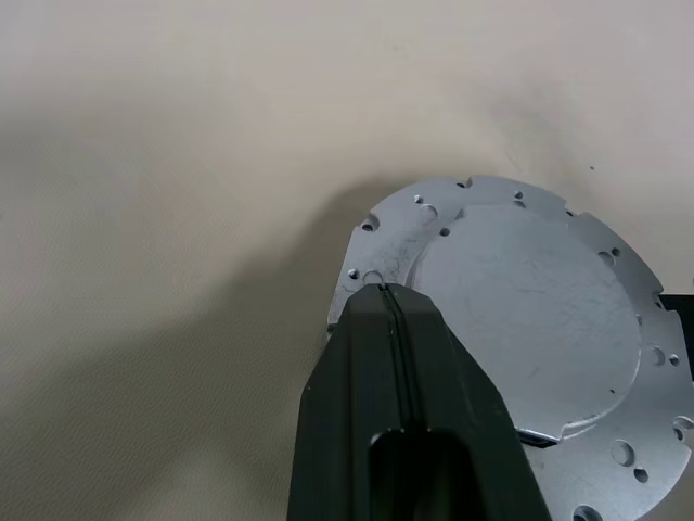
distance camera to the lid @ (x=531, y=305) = 10.8 centimeters
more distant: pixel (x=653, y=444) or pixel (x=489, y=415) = pixel (x=653, y=444)
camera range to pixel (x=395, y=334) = 7.2 centimeters
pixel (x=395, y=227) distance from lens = 11.9 centimeters
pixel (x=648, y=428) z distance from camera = 9.8 centimeters
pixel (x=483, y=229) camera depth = 11.8 centimeters
